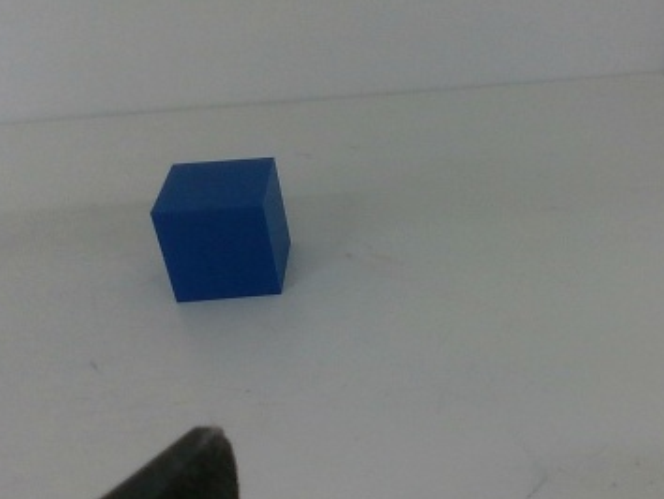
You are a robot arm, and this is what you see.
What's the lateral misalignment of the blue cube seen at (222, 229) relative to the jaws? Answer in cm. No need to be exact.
left: 11 centimetres
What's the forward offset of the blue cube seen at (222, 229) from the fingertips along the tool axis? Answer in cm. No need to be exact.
approximately 27 centimetres
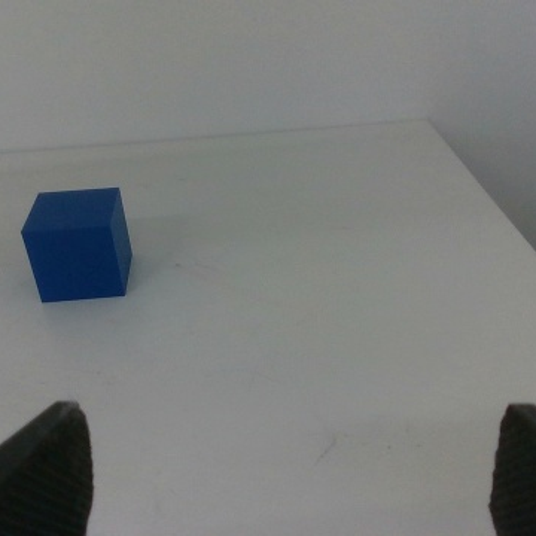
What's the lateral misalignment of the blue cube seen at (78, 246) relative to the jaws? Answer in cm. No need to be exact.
left: 11 centimetres
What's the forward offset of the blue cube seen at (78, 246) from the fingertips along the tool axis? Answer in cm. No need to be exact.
approximately 27 centimetres
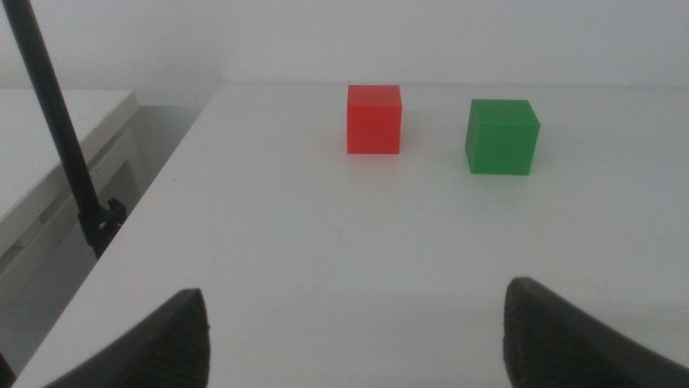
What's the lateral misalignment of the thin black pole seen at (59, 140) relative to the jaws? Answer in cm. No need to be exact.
left: 25 centimetres
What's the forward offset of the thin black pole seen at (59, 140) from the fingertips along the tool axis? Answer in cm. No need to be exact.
approximately 32 centimetres
